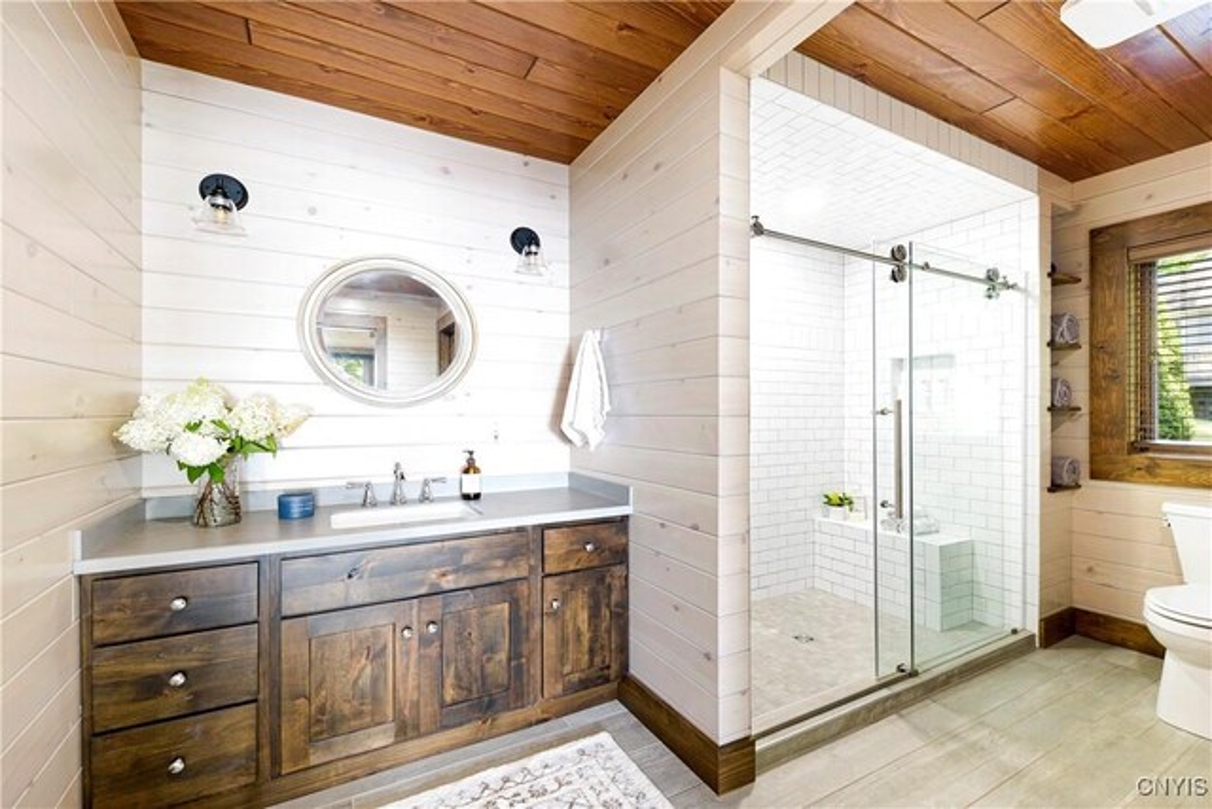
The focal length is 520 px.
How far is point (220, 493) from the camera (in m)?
1.826
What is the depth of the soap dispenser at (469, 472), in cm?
235.9
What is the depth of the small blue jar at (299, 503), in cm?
195.3
